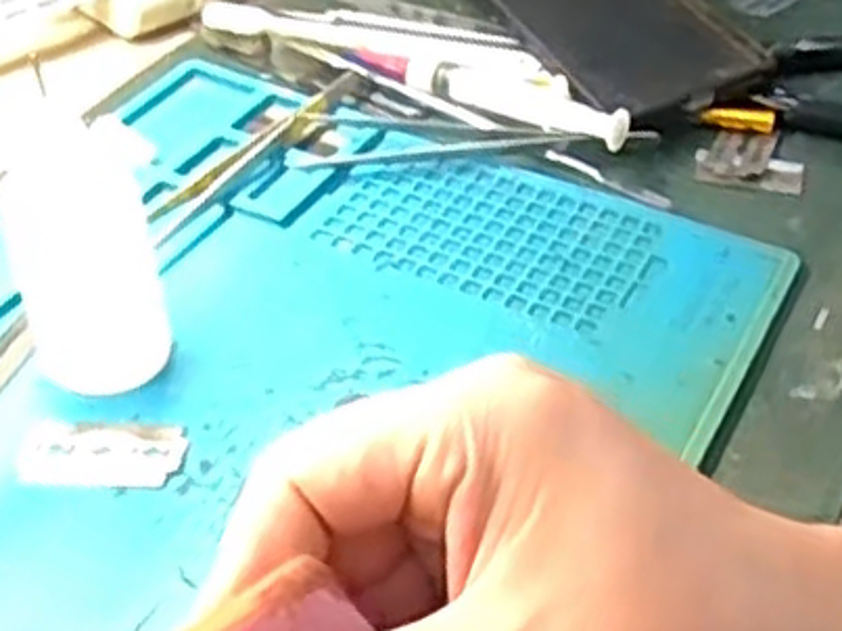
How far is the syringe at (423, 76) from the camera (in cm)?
47.7
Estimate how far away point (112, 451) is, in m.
0.329
